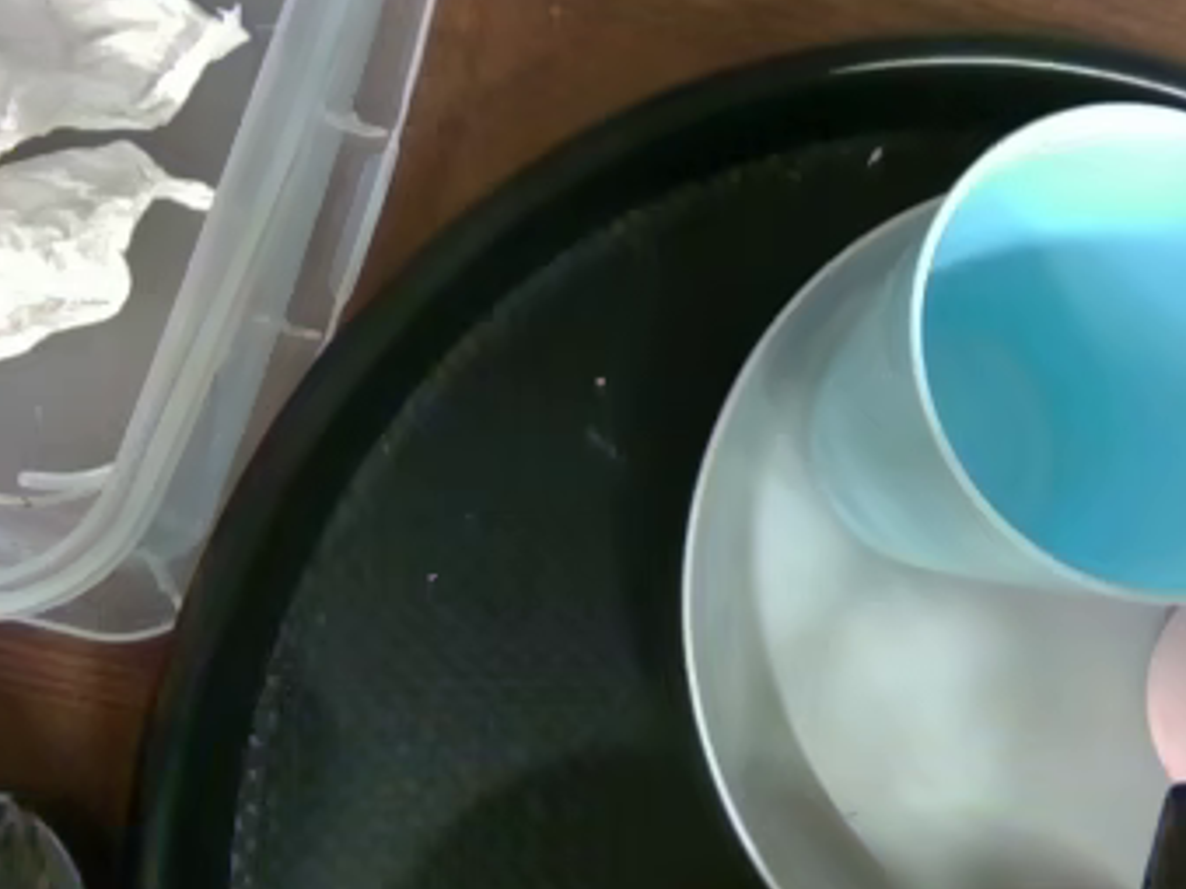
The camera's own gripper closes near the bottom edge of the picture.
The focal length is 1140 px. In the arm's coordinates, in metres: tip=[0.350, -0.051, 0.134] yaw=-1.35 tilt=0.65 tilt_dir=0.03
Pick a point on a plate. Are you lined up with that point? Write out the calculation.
Plate: pixel (911, 694)
Going straight down, the gripper lands at: (502, 740)
Gap right in the picture ~ 0.088 m
Gap up in the picture ~ 0.010 m
Picture right, in the arm's axes = (cos(yaw), sin(yaw)) = (cos(-1.35), sin(-1.35)) = (0.219, -0.976)
Picture up, in the arm's axes = (-sin(yaw), cos(yaw)) = (0.976, 0.219)
Move = gap right * picture right + gap up * picture up = 0.088 * (0.219, -0.976) + 0.010 * (0.976, 0.219) = (0.029, -0.084) m
New position = tip + move = (0.350, -0.051) + (0.029, -0.084) = (0.379, -0.135) m
Distance to move = sqrt(0.029**2 + (-0.084)**2) = 0.089 m
Lined up (within 0.02 m)? 0.089 >= 0.02, so no
